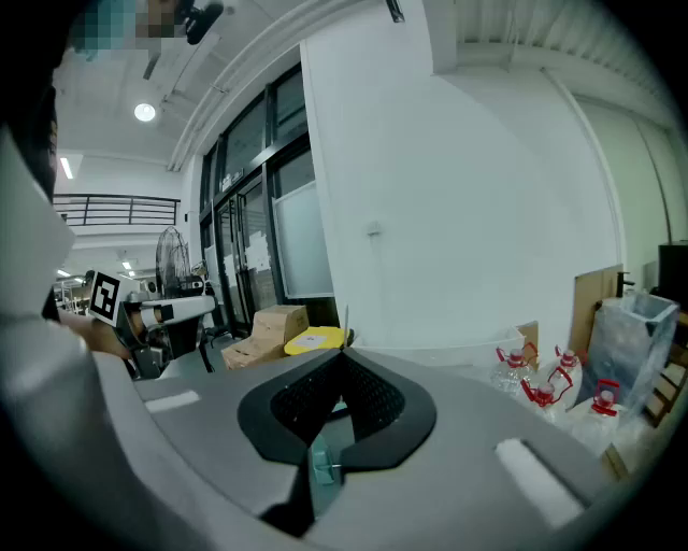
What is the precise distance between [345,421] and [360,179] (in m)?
1.630

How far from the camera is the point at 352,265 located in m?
1.125

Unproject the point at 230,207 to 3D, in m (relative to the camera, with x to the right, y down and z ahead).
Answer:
(-1.799, -1.004, 2.131)

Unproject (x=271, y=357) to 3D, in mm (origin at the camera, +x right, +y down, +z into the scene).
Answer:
(-545, 634, 1050)

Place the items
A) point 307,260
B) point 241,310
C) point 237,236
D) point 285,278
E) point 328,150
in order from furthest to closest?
point 241,310
point 237,236
point 285,278
point 307,260
point 328,150

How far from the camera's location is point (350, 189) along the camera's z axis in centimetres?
106.8

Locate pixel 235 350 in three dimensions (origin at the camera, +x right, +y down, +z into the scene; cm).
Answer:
(-88.6, 63.7, 109.0)

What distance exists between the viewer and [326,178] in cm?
112.8

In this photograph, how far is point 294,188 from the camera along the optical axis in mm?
1721

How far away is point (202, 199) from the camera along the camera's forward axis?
2766 millimetres

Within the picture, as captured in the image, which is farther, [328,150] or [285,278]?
[285,278]

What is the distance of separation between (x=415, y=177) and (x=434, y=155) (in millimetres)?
194

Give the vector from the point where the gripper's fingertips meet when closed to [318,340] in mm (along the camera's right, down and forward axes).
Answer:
(-168, 394, 888)

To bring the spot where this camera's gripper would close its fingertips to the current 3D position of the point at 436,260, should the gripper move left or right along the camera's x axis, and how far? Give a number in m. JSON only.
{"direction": "right", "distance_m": 0.548}

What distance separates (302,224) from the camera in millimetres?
1675

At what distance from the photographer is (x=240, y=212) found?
6.829 ft

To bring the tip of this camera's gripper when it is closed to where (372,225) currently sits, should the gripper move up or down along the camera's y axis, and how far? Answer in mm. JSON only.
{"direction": "up", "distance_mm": 350}

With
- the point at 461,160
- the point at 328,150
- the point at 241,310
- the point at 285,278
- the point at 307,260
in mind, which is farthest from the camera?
the point at 241,310

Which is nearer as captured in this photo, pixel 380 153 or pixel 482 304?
pixel 482 304

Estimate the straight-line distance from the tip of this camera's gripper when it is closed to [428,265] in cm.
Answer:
95.5

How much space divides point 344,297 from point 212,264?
9.723 ft

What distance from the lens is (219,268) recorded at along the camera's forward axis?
95.46 inches

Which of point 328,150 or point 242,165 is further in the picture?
point 242,165

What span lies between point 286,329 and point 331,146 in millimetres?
1512

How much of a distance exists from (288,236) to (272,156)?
41.08 inches

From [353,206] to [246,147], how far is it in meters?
2.582

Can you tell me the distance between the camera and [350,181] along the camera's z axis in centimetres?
106.0
